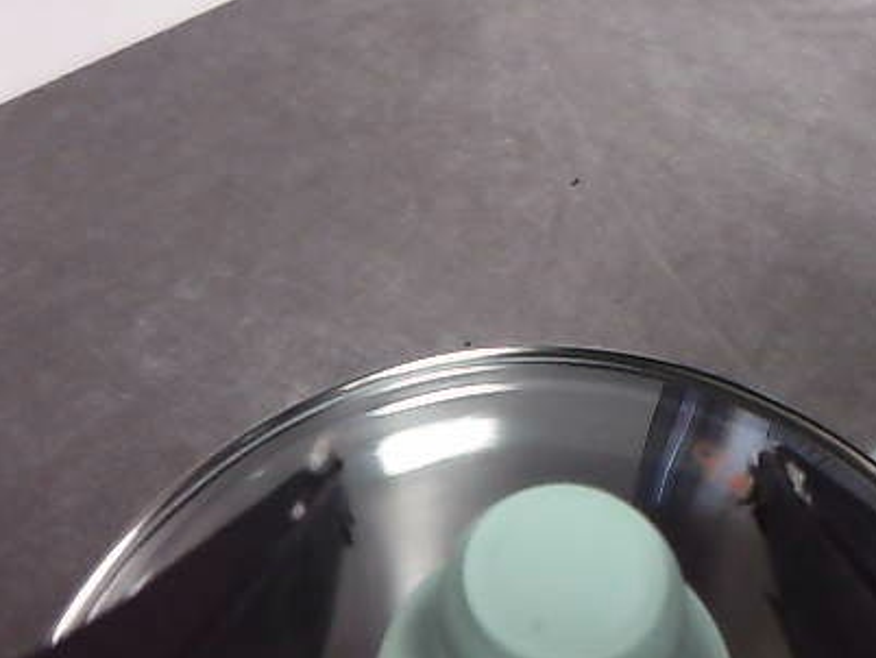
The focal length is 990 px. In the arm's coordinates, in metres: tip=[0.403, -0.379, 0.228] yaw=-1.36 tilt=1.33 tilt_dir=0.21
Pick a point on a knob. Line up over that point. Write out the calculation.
Knob: pixel (561, 611)
Going straight down, the gripper lands at: (557, 473)
Error right in the image ≈ 0.001 m
Error up in the image ≈ -0.021 m
Image right, in the arm's axes = (cos(yaw), sin(yaw)) = (cos(-1.36), sin(-1.36)) = (0.209, -0.978)
Image up, in the arm's axes = (-sin(yaw), cos(yaw)) = (0.978, 0.209)
Move = error right × image right + error up × image up = 0.001 × (0.209, -0.978) + (-0.021) × (0.978, 0.209) = (-0.020, -0.005) m
Target = tip + move = (0.403, -0.379) + (-0.020, -0.005) = (0.383, -0.384) m
Length of the move = √((-0.020)² + (-0.005)²) = 0.021 m
Lined up to begin with (within 0.02 m)? 0.021 ≥ 0.02, so no
